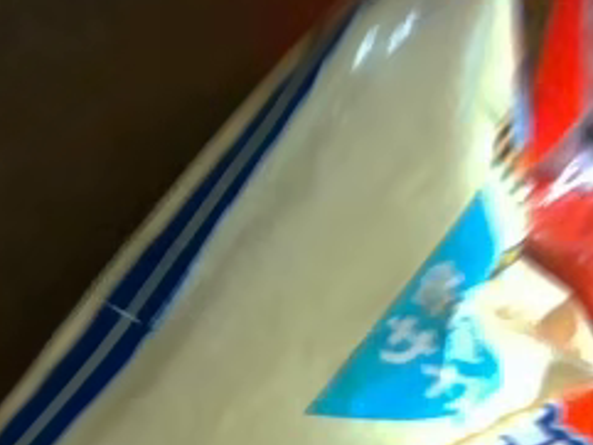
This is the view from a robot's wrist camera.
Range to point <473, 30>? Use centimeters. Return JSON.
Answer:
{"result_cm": 10.5}
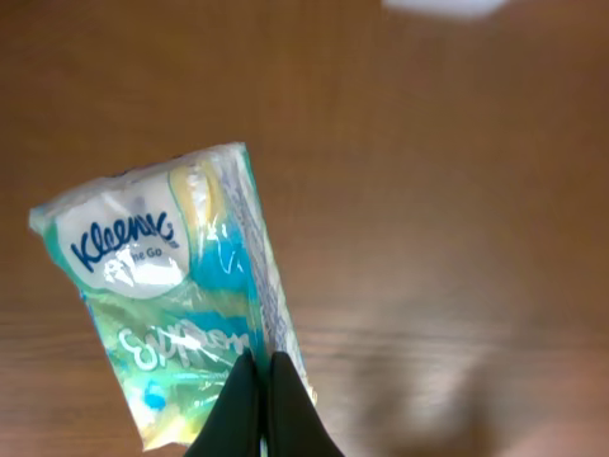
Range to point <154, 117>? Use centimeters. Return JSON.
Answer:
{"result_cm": 27.5}
